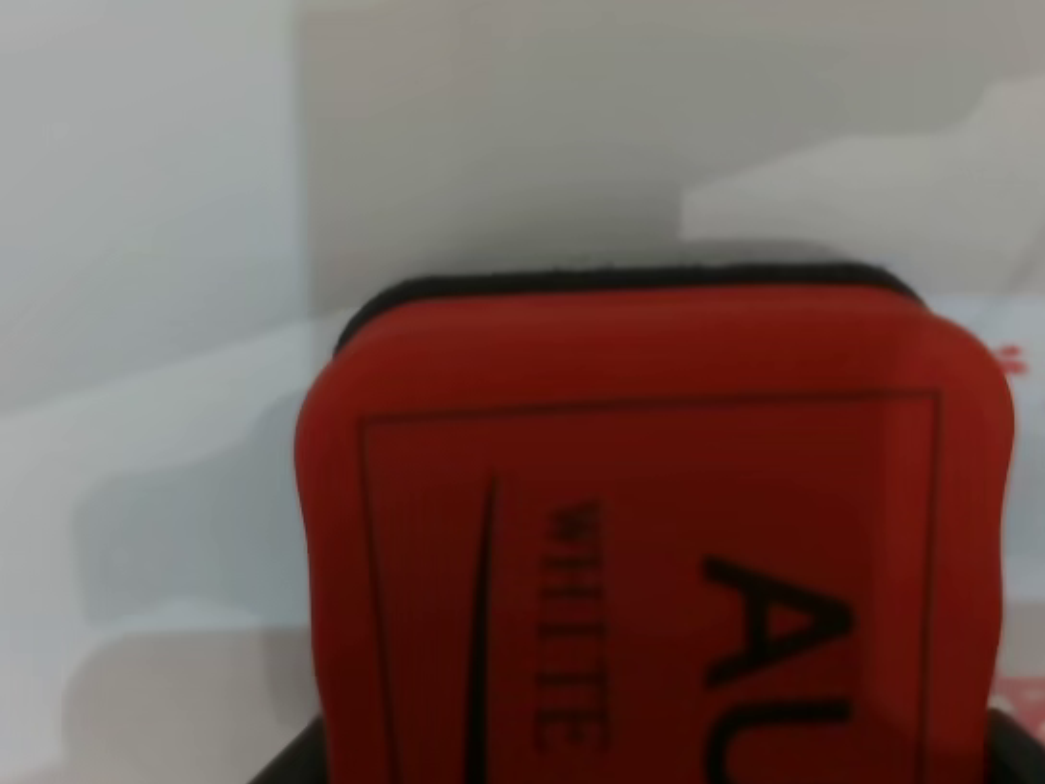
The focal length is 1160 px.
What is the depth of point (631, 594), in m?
0.085
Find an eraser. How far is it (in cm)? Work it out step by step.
Location: (654, 635)
Edges: (312, 602), (1001, 602)
Size in pixels = 1001 - 312 = 689 px
Real size: about 5.1 cm
Distance from the camera = focal length * real size / size in pixels = 1160 * 5.1 / 689 = 8.6 cm
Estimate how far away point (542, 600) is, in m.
0.085
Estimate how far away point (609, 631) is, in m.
0.086
